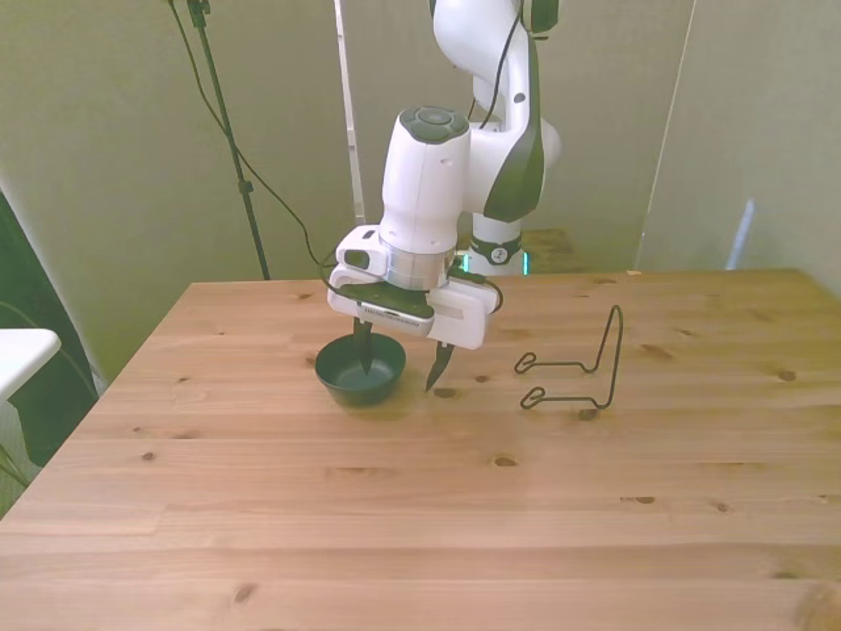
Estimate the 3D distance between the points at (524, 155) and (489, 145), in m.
0.040
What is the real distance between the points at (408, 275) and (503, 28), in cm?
33.6
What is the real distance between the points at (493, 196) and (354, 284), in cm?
19.1
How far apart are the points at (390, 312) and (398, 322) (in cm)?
1.6
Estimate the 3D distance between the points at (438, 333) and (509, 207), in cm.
16.6
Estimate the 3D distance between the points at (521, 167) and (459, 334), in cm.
19.9
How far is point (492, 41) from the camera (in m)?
0.636
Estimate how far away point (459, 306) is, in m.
0.589
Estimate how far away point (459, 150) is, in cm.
49.2
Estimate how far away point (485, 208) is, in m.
0.592
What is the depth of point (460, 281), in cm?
58.8
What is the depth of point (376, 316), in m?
0.630
